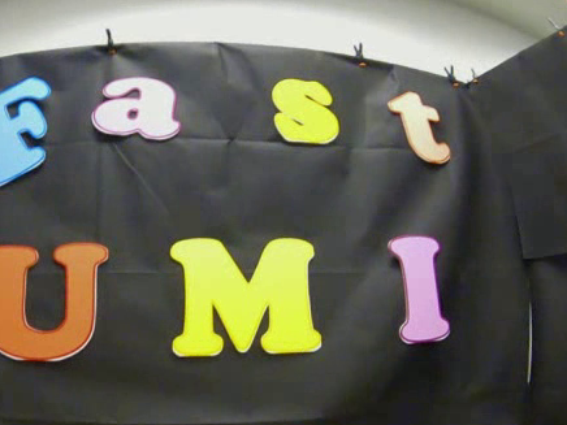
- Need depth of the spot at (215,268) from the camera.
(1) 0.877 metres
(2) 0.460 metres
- 1
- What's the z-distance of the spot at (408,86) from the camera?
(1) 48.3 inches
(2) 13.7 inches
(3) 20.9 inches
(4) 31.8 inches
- 1
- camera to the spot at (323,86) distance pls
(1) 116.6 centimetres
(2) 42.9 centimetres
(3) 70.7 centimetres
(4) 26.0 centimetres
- 1
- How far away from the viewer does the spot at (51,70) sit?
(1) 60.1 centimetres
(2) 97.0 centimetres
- 2
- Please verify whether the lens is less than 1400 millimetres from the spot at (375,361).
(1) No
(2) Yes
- 2
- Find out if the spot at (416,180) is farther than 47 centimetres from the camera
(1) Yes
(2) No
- 1
